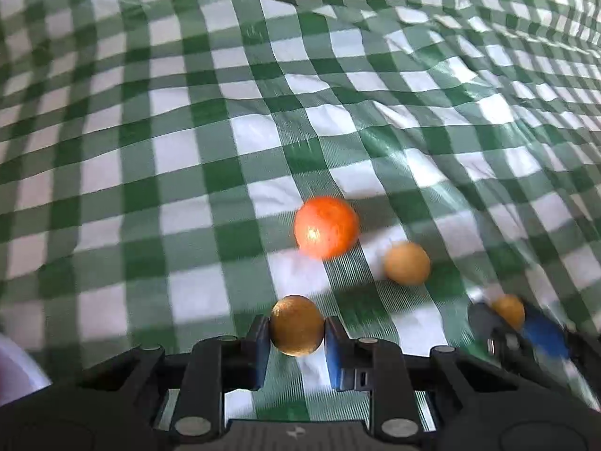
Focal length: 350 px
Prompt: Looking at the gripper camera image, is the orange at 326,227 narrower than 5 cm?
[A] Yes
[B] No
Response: A

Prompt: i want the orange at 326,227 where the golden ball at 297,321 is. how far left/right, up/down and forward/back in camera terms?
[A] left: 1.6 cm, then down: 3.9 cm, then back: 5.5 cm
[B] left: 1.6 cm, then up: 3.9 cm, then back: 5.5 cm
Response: A

